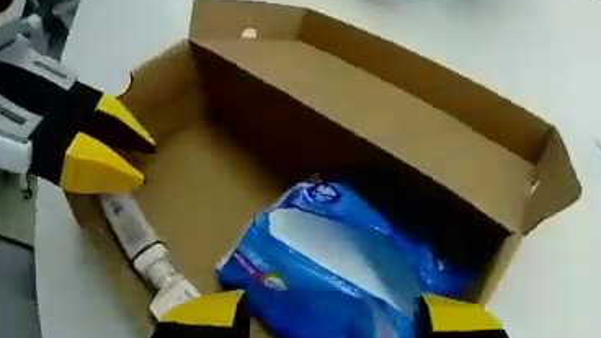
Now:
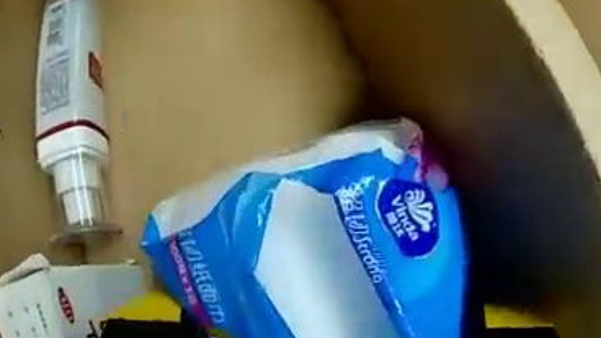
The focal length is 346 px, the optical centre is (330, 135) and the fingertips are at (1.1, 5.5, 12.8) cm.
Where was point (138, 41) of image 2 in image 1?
[159, 200]
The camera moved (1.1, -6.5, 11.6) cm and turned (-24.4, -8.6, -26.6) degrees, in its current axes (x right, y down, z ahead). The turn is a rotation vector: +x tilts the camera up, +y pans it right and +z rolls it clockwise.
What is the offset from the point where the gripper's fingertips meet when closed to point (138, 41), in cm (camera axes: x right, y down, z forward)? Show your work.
Same point in image 1: (159, 200)
Lens distortion: noticeable, but triangulation still works here
Without the rotation = (159, 200) rotated by (24.4, 8.6, 26.6) degrees = (234, -17)
Disparity in x = 234 - 138 = 96 px
Pixels from centre = 234 - 330 = -96 px
Depth = (focal length × move right - pixels from centre × move ahead) / disparity = (346 × 1.1 - (-96) × 11.6) / 96 = (380.6 - (-1113.6)) / 96 = 1494.2 / 96 = 15.6 cm
Right of the camera ≈ -10.1 cm
Down from the camera ≈ -4.9 cm
From the fingertips = (right, down, depth) - fingertips = (-10.1, -4.9, 15.6) - (1.1, 5.5, 12.8) = (-11.2, -10.4, 2.8) cm
If I closed now, would that point be between the fingertips? no
